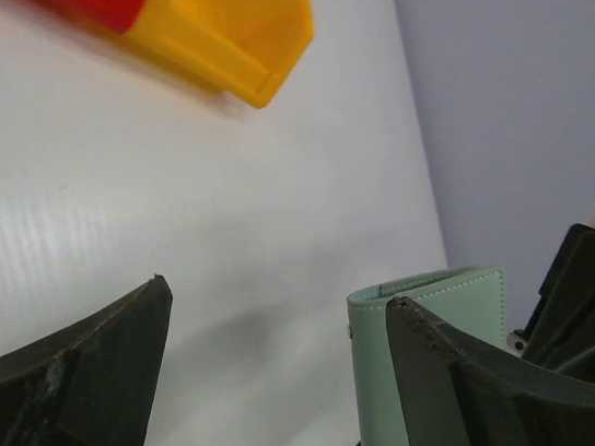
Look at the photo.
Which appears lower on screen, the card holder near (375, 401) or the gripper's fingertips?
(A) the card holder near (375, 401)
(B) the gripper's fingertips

A

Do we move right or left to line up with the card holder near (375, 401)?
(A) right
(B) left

A

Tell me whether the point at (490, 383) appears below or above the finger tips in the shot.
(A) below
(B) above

A

